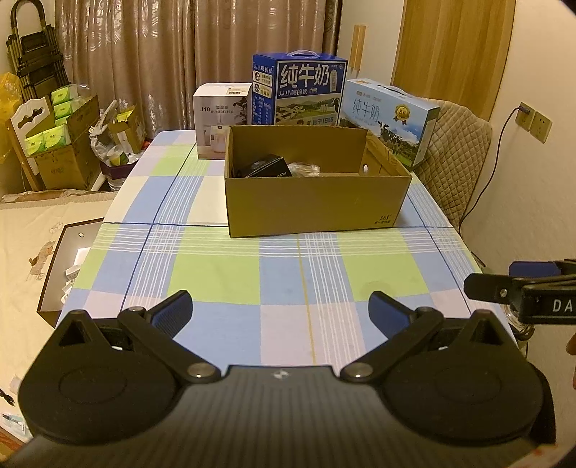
The z-distance from the camera to the cardboard box near (317, 201) is 45.4cm.
From the lens, the point at (339, 66) is about 57.1cm away.
The z-distance from the camera to the point at (185, 355) is 6.5cm.
Comparing the point at (353, 165) with the point at (371, 22), the object at greater depth is the point at (371, 22).
The point at (468, 175) appears at a camera distance of 89.8cm.
Measured point to point, the cardboard box near (317, 201) and the point at (445, 333) are 38.6cm apart.
The camera is separated from the point at (246, 16) by 118.3cm.
The distance separating the point at (246, 16) and the point at (371, 22) is roughly 78.2cm.
